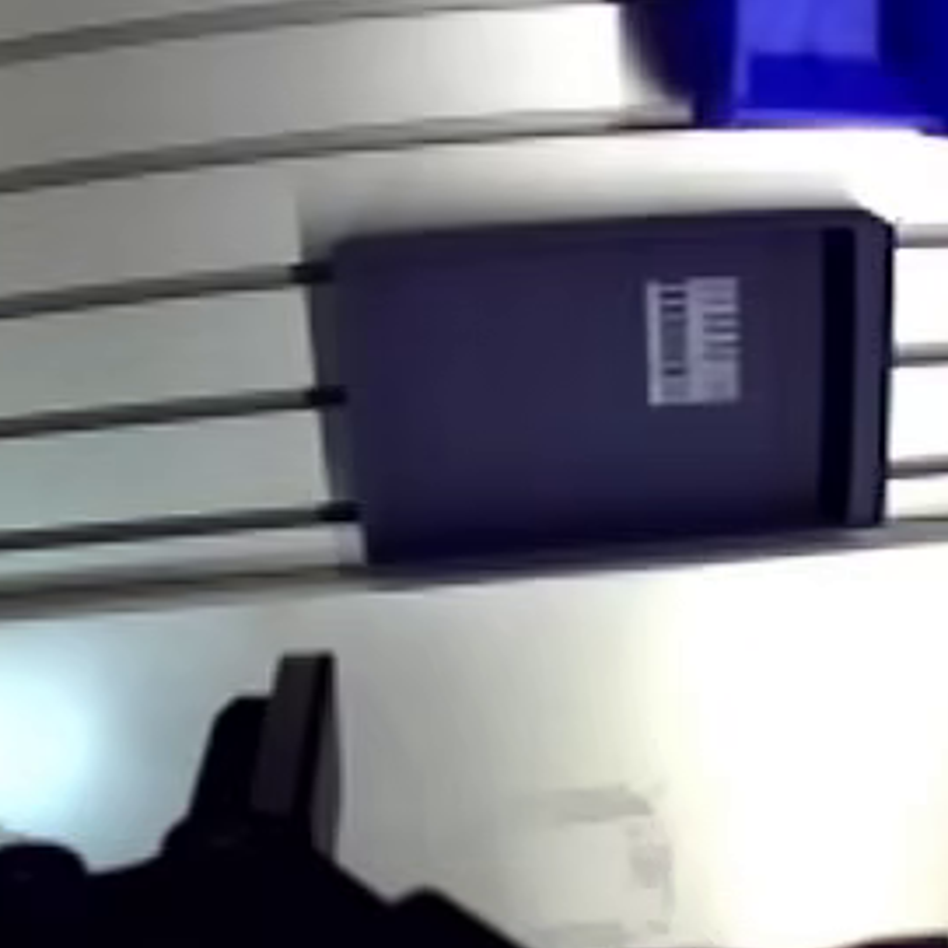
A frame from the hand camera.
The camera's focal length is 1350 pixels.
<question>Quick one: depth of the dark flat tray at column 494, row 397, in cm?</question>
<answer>52.1</answer>
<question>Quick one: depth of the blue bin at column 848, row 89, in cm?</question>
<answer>45.9</answer>
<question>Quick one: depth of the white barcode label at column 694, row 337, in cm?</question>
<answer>51.2</answer>
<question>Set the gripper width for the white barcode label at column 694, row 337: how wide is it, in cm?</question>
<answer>3.6</answer>
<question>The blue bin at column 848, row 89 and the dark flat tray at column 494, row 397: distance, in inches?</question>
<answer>7.1</answer>
